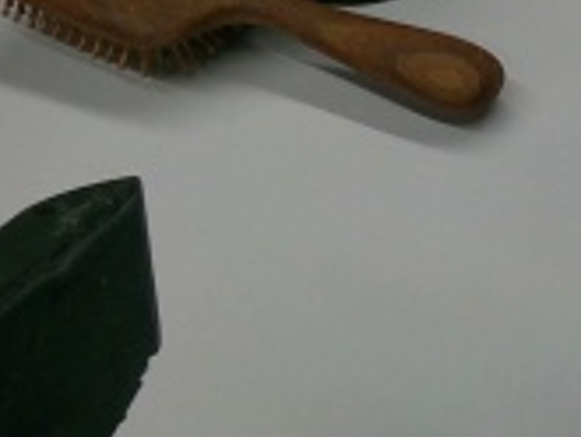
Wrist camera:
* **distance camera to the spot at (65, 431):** 0.08 m
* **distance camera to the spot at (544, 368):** 0.19 m
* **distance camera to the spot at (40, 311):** 0.07 m
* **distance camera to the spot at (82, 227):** 0.08 m
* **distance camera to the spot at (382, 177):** 0.25 m
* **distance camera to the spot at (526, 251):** 0.22 m
